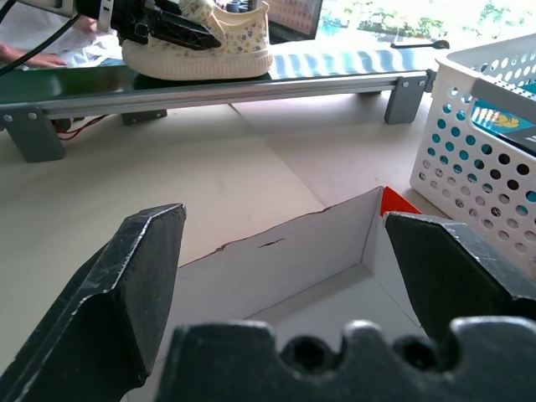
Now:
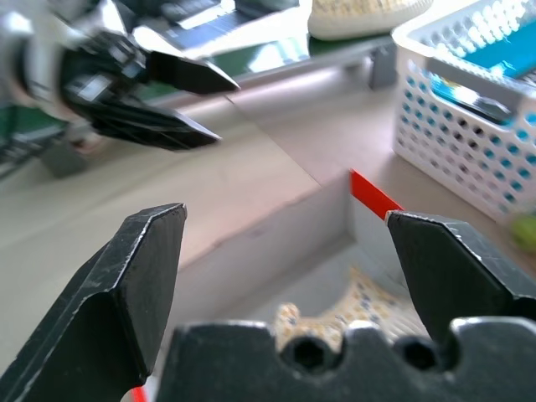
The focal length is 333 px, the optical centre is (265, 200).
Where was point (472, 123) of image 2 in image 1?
[516, 158]
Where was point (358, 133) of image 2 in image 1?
[371, 163]
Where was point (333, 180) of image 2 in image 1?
[363, 197]
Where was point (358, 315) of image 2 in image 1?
hidden
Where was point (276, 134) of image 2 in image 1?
[284, 151]
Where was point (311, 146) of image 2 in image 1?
[322, 168]
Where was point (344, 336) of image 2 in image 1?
on the gripper
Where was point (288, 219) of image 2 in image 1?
[305, 235]
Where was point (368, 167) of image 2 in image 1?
hidden
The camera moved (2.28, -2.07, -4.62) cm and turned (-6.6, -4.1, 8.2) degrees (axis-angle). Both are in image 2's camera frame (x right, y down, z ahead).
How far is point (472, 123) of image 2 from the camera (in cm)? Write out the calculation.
Match in image 1: (516, 158)
Lens distortion: small
With the camera's turn undone = (516, 158) rotated by (6.6, 4.1, -8.2) degrees = (551, 74)
Shift in x = 551 − 472 = 79 px
Pixels from centre = 551 − 265 = 286 px
Depth = (focal length × move right − pixels from centre × move ahead) / shift = (333 × 2.28 − 286 × (-4.62)) / 79 = (759.24 − (-1321.32)) / 79 = 2080.56 / 79 = 26.3 cm
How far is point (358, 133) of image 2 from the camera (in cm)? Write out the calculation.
Match in image 1: (371, 163)
Lens distortion: small
With the camera's turn undone = (371, 163) rotated by (6.6, 4.1, -8.2) degrees = (391, 105)
Shift in x = 391 − 358 = 33 px
Pixels from centre = 391 − 265 = 126 px
Depth = (focal length × move right − pixels from centre × move ahead) / shift = (333 × 2.28 − 126 × (-4.62)) / 33 = (759.24 − (-582.12)) / 33 = 1341.36 / 33 = 40.6 cm
